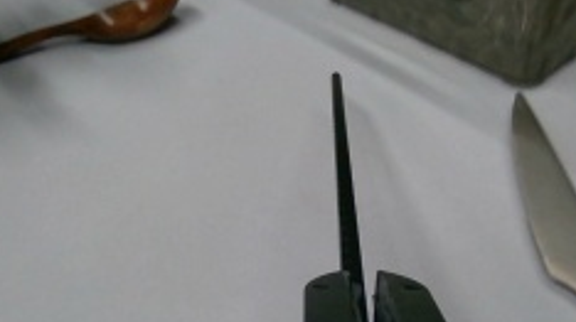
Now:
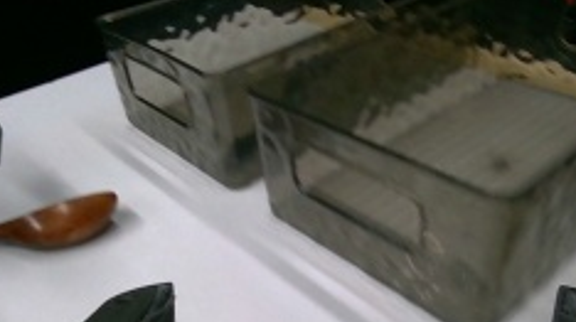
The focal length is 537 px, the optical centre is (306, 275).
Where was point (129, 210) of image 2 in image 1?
[189, 5]
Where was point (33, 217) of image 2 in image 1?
[105, 13]
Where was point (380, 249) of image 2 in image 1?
[435, 8]
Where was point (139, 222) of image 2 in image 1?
[200, 15]
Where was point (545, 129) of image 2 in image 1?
out of view
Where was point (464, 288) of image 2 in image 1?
[516, 30]
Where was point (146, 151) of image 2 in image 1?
out of view
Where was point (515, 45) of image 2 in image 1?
out of view
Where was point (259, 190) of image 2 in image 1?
out of view
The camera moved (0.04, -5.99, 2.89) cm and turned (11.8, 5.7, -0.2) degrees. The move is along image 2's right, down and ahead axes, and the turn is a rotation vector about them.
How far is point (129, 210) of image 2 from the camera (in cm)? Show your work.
Match in image 1: (189, 5)
Lens distortion: small
With the camera's turn undone = (189, 5) rotated by (-11.8, -5.7, 0.2) degrees = (144, 127)
Parallax in y = 127 - 210 = -83 px
Pixels from centre = 127 - 275 = -148 px
Depth = (focal length * move down - pixels from centre * move ahead) / parallax = (537 * (-5.99) - (-148) * 2.89) / (-83) = (-3216.63 - (-427.72)) / (-83) = -2788.91 / (-83) = 33.6 cm
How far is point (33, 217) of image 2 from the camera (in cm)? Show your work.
Match in image 1: (105, 13)
Lens distortion: small
With the camera's turn undone = (105, 13) rotated by (-11.8, -5.7, 0.2) degrees = (60, 131)
Parallax in y = 131 - 217 = -86 px
Pixels from centre = 131 - 275 = -144 px
Depth = (focal length * move down - pixels from centre * move ahead) / parallax = (537 * (-5.99) - (-144) * 2.89) / (-86) = (-3216.63 - (-416.16)) / (-86) = -2800.47 / (-86) = 32.6 cm
